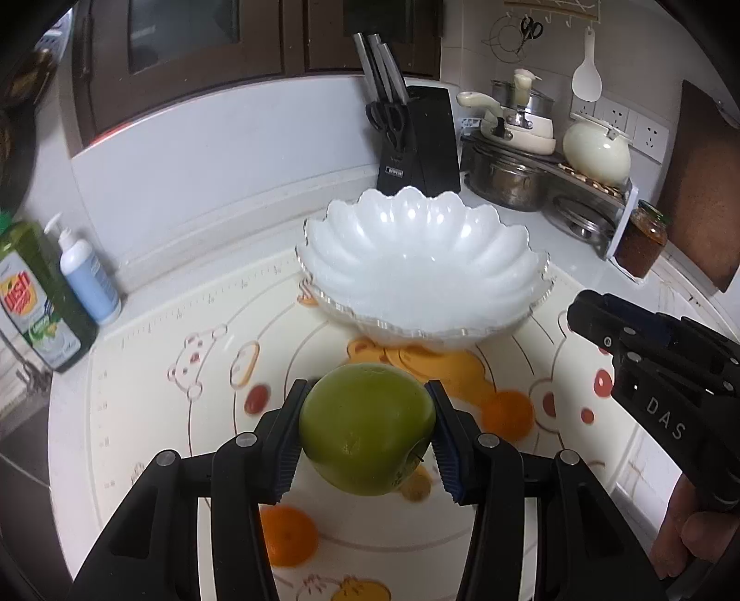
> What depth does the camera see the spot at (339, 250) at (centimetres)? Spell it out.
Thirty-six centimetres.
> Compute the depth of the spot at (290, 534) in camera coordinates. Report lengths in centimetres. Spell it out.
Thirteen centimetres.
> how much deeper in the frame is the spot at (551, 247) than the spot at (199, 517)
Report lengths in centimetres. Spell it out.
Twenty-eight centimetres.
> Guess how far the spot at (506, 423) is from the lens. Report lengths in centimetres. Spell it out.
Nineteen centimetres.
